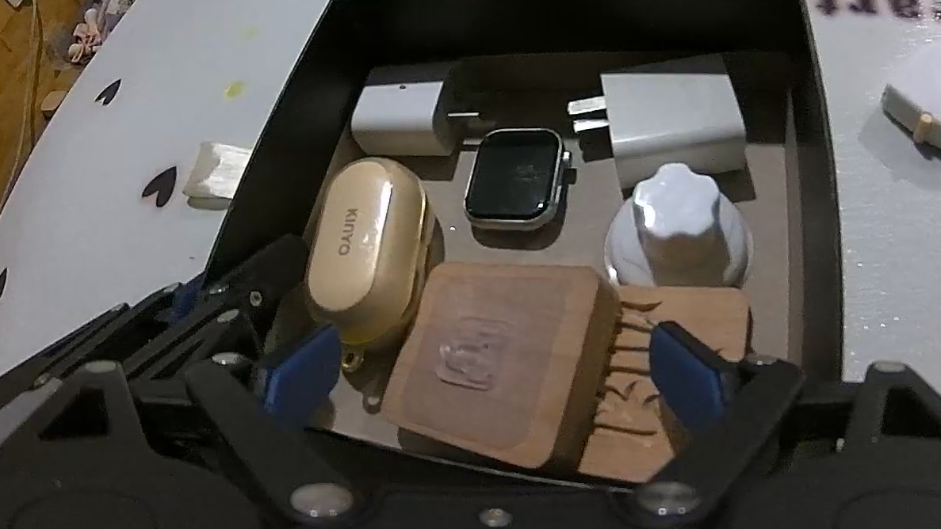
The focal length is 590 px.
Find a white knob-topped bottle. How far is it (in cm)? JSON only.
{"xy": [678, 229], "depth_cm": 18.3}
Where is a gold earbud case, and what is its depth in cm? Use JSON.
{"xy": [369, 253], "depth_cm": 21.0}
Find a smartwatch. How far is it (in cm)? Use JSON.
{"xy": [515, 177], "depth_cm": 24.1}
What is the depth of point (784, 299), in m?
0.20
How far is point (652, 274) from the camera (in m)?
0.20
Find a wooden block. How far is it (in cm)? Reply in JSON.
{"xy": [495, 348], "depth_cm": 18.2}
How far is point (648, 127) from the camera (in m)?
0.21
